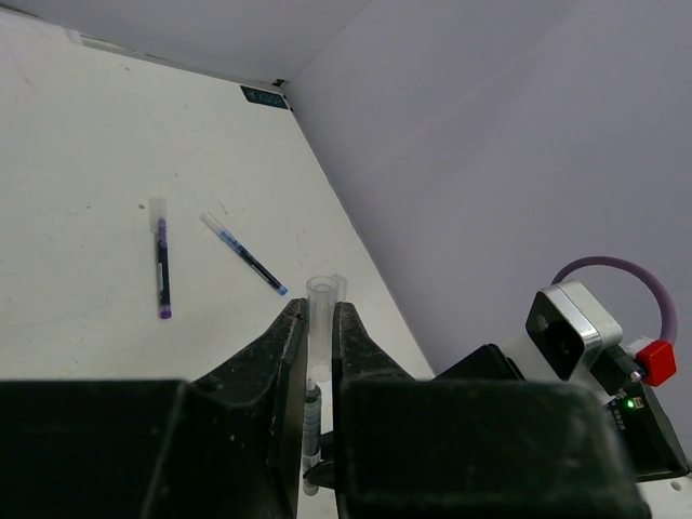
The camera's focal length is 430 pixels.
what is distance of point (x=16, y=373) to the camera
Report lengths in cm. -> 30.9 cm.
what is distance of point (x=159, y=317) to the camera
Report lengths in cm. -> 41.2 cm.
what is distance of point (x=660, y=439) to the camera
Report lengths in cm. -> 24.3 cm.
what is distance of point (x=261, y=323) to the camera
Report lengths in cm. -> 50.5 cm.
